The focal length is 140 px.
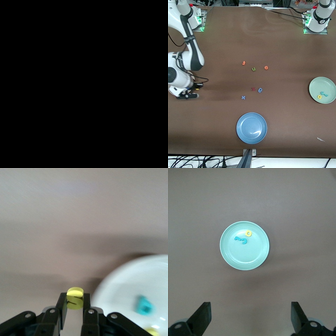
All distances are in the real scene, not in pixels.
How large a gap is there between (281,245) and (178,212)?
443 mm

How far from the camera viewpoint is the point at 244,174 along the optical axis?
0.527 metres

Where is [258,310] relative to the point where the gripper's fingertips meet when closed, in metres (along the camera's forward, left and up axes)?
(0.450, -0.032, -0.200)

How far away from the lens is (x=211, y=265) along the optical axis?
1.948 feet

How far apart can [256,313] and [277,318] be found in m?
0.099

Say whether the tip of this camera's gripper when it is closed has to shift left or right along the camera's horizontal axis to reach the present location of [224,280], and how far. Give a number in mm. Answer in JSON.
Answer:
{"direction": "left", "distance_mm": 121}

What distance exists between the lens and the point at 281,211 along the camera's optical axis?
1.769 ft

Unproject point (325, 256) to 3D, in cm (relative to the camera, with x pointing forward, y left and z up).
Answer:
(55.6, -31.3, -1.9)

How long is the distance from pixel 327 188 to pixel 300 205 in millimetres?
121

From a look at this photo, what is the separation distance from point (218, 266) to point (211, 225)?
0.575ft

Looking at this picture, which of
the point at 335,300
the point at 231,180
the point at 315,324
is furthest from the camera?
the point at 335,300

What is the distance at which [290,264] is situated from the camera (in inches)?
22.50

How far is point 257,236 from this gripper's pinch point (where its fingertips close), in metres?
0.409

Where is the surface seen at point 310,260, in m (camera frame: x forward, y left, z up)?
(0.563, -0.249, -0.038)

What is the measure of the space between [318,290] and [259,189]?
495 millimetres

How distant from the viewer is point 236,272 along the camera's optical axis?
59.2cm

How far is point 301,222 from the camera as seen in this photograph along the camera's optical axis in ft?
1.773

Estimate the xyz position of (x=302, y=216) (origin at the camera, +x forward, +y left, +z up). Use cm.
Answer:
(53.7, -20.6, 14.2)

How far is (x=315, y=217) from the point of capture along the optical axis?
1.751ft

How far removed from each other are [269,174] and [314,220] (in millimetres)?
254

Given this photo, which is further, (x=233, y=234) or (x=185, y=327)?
(x=233, y=234)

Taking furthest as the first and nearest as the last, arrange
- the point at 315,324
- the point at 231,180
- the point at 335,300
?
the point at 335,300 → the point at 231,180 → the point at 315,324

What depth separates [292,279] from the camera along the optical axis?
22.86 inches

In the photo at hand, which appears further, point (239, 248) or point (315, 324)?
point (239, 248)

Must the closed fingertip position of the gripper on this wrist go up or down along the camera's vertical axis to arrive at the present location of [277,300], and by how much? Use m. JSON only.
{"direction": "down", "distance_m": 0.156}

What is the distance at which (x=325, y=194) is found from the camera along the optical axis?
517mm
